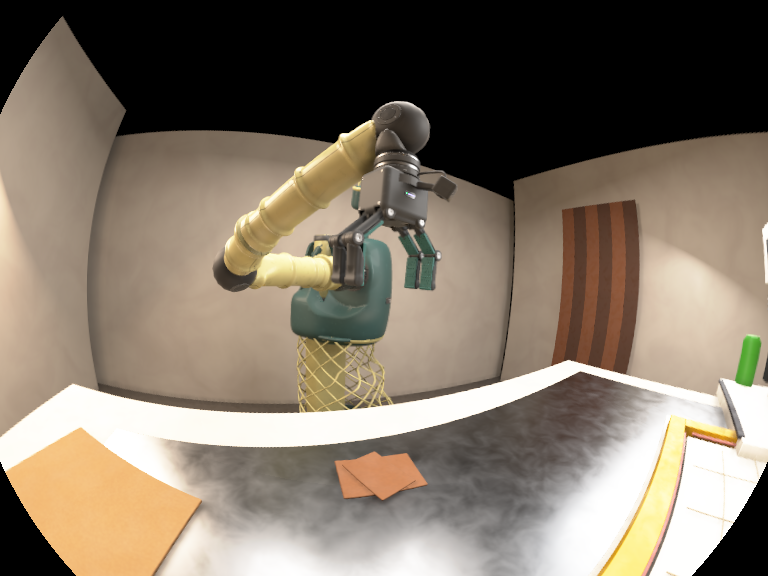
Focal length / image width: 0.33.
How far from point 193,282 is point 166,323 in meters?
0.41

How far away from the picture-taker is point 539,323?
2266 millimetres

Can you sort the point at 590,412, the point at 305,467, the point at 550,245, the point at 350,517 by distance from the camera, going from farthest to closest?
the point at 550,245 → the point at 590,412 → the point at 305,467 → the point at 350,517

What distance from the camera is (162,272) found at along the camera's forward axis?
140.6 centimetres

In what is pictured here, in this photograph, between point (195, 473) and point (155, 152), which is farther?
point (155, 152)

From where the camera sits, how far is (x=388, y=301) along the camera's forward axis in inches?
46.57

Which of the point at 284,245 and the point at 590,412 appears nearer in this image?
the point at 590,412

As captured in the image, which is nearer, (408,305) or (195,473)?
(195,473)

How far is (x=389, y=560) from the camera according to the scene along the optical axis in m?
0.17

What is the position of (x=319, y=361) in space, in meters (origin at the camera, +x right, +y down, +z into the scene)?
(-0.318, 0.363, 1.191)

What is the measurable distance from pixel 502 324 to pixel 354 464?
2831 mm

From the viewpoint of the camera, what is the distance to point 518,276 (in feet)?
8.43

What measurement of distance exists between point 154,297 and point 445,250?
8.467 feet

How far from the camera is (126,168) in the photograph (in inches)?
45.33

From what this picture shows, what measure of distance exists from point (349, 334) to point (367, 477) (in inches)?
31.58

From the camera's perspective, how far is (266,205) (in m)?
0.39

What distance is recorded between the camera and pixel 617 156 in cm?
136.4

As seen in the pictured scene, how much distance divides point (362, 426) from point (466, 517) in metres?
0.31

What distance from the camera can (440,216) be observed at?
232.8 centimetres

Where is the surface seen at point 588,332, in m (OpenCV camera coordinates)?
(1.764, 0.384, 1.672)

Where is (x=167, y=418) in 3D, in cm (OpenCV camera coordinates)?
(-45.6, 27.5, 34.6)

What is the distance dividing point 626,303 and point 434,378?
1929 mm

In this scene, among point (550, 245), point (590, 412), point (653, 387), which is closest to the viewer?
point (590, 412)
